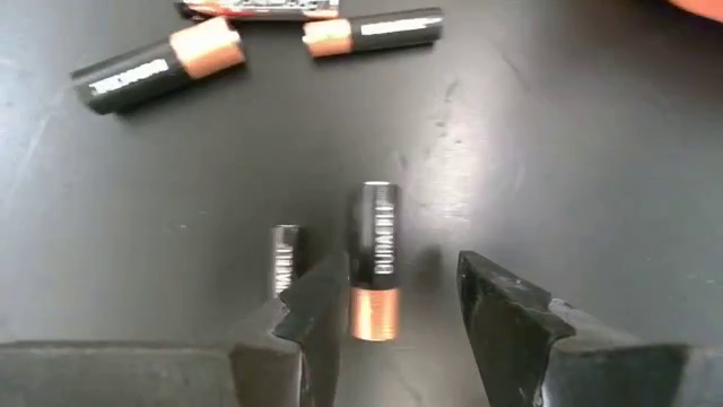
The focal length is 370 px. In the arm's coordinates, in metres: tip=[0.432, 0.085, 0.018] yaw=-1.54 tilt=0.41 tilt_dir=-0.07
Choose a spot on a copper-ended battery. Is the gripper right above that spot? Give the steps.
Copper-ended battery: pixel (375, 213)
Going straight down, the gripper lands at: (399, 266)
Gap right in the image ≈ -0.007 m
Gap up in the image ≈ 0.016 m
Image right, in the arm's axes = (cos(yaw), sin(yaw)) = (cos(-1.54), sin(-1.54)) = (0.031, -1.000)
Image up, in the arm's axes = (-sin(yaw), cos(yaw)) = (1.000, 0.031)
Move = gap right × image right + gap up × image up = -0.007 × (0.031, -1.000) + 0.016 × (1.000, 0.031) = (0.016, 0.007) m
New position = tip + move = (0.432, 0.085) + (0.016, 0.007) = (0.448, 0.092) m
Length of the move = √(0.016² + 0.007²) = 0.017 m
Lined up (within 0.02 m)? 0.017 < 0.02, so yes
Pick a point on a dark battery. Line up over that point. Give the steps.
Dark battery: pixel (127, 79)
Going straight down, the gripper lands at: (399, 266)
Gap right in the image ≈ -0.079 m
Gap up in the image ≈ 0.054 m
Image right, in the arm's axes = (cos(yaw), sin(yaw)) = (cos(-1.54), sin(-1.54)) = (0.031, -1.000)
Image up, in the arm's axes = (-sin(yaw), cos(yaw)) = (1.000, 0.031)
Move = gap right × image right + gap up × image up = -0.079 × (0.031, -1.000) + 0.054 × (1.000, 0.031) = (0.052, 0.081) m
New position = tip + move = (0.432, 0.085) + (0.052, 0.081) = (0.484, 0.166) m
Length of the move = √(0.052² + 0.081²) = 0.096 m
Lined up to begin with (within 0.02 m)? 0.096 ≥ 0.02, so no
